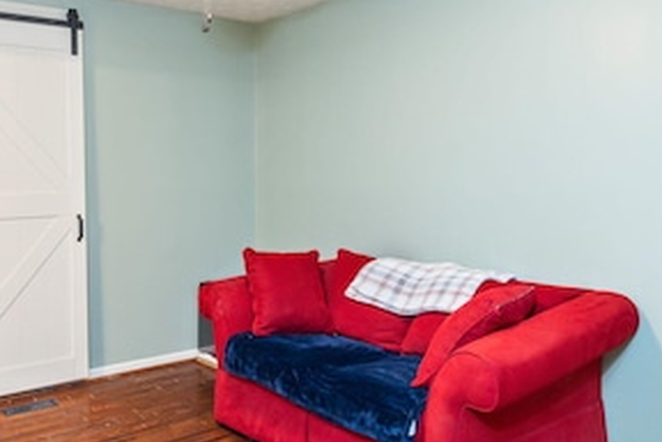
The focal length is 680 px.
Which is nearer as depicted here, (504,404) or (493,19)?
(504,404)

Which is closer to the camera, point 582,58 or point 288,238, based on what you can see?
point 582,58

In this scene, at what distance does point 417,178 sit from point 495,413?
5.69ft

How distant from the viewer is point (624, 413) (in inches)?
126

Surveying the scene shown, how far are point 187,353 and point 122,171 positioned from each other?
4.65 feet

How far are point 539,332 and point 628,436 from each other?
0.92m

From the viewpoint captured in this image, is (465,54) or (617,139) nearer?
(617,139)

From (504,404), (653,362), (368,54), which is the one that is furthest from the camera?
(368,54)

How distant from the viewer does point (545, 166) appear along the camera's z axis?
3.41 m

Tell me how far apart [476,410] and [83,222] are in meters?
2.95

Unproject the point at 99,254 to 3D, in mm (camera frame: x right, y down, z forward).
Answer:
(-1564, 213, 4578)

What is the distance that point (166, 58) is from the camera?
4775mm

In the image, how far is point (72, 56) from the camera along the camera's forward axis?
169 inches

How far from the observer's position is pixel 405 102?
4.09m

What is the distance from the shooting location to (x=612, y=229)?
10.4 feet

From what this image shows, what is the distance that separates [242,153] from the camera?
5.26 metres

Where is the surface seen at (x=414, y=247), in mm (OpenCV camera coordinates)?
(500, 146, 4124)

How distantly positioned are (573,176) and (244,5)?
2556 mm

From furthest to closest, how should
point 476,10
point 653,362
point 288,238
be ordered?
point 288,238, point 476,10, point 653,362

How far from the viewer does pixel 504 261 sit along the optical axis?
11.9ft

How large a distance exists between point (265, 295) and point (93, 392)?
1453 millimetres

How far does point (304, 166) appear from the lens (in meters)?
4.91

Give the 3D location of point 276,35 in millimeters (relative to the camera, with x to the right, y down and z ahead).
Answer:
(-412, -1414, 5050)
